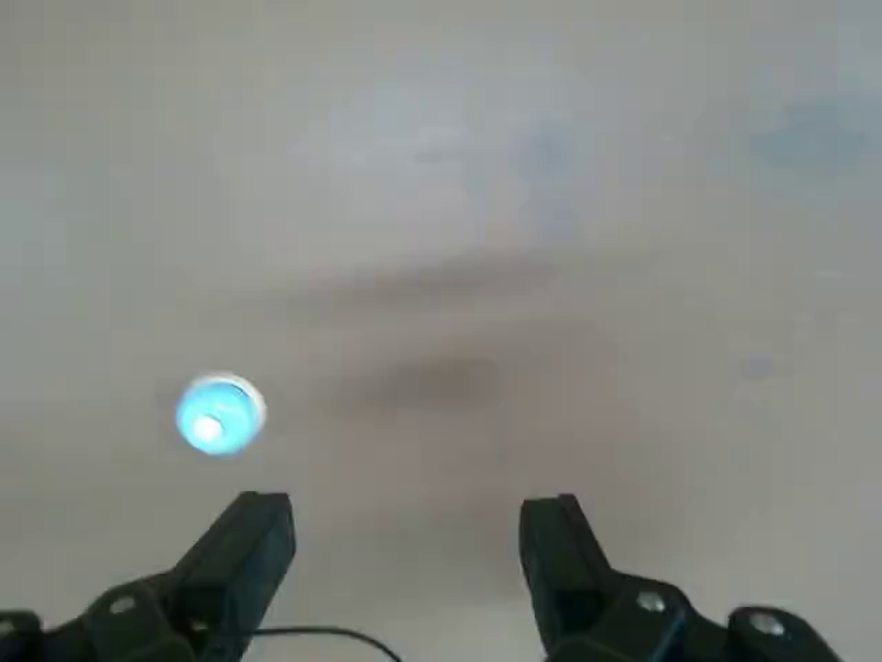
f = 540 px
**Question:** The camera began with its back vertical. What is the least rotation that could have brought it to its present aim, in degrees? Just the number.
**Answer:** 76

